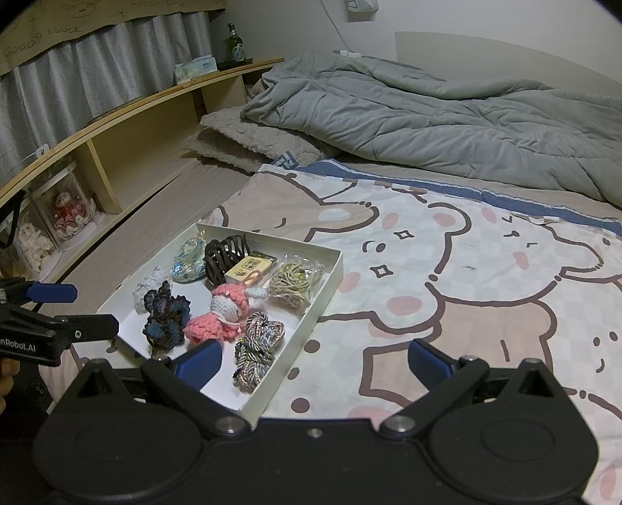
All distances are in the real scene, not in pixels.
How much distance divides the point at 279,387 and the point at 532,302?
37.4cm

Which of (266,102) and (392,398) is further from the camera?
(266,102)

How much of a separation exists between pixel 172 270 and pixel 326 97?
64.1cm

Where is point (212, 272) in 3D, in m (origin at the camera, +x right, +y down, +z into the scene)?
(-0.166, 0.004, 0.441)

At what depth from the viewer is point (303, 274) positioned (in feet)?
1.34

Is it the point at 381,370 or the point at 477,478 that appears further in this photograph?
the point at 381,370

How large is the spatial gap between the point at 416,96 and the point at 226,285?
860 millimetres

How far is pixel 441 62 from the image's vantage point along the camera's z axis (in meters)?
0.88

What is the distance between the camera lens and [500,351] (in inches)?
11.86

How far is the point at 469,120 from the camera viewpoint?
2.309 ft

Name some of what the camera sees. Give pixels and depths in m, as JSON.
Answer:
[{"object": "cartoon sheet", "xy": [447, 272], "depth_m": 0.416}]

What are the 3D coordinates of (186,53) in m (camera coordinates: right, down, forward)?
(-0.595, -0.986, 0.944)

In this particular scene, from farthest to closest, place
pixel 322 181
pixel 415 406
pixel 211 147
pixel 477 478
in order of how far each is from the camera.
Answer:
pixel 211 147 > pixel 322 181 > pixel 415 406 > pixel 477 478

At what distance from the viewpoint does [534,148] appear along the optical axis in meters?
0.57

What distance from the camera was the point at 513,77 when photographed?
2.317ft

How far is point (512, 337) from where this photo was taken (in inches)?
12.25

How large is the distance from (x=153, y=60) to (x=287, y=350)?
1.30 metres

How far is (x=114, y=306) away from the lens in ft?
1.30
